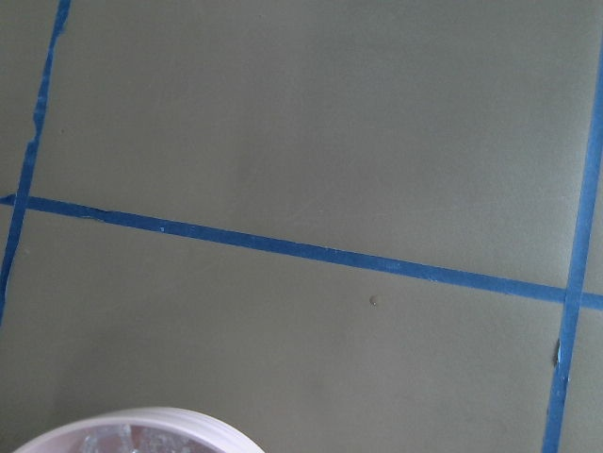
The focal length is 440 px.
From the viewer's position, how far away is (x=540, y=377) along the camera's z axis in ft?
0.95

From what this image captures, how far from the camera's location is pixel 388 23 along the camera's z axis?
31.5 cm

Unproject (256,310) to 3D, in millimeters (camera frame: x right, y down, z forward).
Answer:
(-33, 60, 309)

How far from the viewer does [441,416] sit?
29.4cm

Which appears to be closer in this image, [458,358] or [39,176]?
[458,358]

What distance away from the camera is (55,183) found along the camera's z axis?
327mm

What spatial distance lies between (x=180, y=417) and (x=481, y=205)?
0.23m

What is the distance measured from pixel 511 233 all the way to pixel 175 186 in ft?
0.79

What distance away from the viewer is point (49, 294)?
32.2 centimetres

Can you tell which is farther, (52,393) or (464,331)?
(52,393)

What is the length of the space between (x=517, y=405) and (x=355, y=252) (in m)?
0.15

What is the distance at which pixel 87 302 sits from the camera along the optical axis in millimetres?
320

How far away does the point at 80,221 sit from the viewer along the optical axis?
32.4 cm

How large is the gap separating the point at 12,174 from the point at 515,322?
1.250 ft

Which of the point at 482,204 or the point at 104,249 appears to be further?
the point at 104,249

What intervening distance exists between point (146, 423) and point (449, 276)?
207 mm

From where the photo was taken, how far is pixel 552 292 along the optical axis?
0.29 m

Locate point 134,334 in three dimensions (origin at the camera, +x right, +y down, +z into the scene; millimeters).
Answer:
(-122, 79, 315)

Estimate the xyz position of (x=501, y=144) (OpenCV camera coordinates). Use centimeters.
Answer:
(13.8, -5.6, 30.2)

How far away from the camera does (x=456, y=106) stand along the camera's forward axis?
30.7 cm

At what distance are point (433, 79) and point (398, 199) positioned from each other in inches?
3.51
